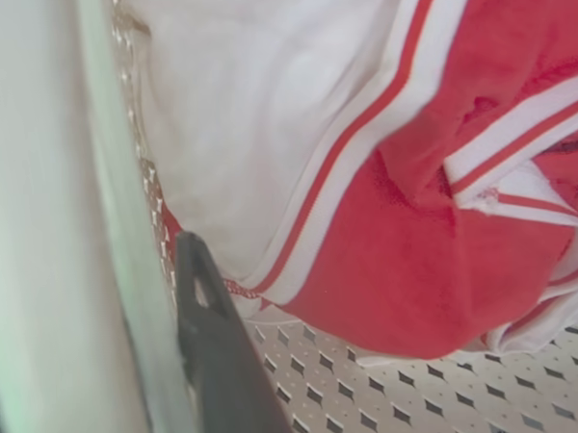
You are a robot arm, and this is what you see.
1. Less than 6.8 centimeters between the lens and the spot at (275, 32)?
nope
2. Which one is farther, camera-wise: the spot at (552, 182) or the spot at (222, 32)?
The spot at (552, 182) is farther.
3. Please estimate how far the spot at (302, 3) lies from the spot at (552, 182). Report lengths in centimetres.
roughly 13.8 centimeters
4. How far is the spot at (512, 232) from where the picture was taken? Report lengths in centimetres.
The camera is 21.6 centimeters from the spot at (512, 232).
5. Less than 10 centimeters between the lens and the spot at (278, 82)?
nope
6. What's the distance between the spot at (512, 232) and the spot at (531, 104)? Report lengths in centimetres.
I'd say 5.1 centimeters.
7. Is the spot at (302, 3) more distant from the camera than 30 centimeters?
nope
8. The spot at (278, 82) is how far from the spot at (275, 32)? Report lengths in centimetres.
Around 1.7 centimeters, point to point.
